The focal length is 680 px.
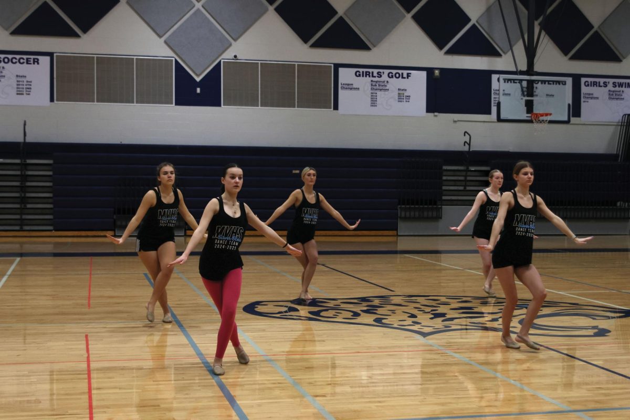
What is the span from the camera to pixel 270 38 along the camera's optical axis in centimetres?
1967

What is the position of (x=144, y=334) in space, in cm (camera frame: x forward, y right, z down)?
(673, -168, 123)

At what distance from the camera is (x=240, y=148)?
1923cm

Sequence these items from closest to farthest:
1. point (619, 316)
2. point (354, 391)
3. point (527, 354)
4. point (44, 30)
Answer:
point (354, 391), point (527, 354), point (619, 316), point (44, 30)

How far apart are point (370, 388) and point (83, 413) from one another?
1.95 meters

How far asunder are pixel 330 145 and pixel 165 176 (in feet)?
43.3

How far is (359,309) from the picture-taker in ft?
27.0

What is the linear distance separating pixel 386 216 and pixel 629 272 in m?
8.77

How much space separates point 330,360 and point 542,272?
289 inches

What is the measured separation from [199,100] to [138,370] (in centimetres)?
1461

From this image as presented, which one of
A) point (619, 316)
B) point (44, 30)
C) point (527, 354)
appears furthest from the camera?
point (44, 30)

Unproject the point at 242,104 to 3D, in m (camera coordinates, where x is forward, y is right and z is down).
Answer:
(19.48, -2.07, -3.02)

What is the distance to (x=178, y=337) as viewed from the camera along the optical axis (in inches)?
261

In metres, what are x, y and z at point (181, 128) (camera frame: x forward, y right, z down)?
(19.11, -3.73, -2.27)

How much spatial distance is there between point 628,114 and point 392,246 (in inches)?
399

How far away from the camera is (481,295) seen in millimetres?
9383

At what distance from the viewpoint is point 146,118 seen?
62.2 feet

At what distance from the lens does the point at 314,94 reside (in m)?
19.9

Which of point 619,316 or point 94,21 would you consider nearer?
point 619,316

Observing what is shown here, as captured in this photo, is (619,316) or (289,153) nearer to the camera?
(619,316)

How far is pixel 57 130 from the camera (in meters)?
18.5

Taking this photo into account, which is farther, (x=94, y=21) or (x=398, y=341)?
(x=94, y=21)

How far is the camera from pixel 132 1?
62.0ft
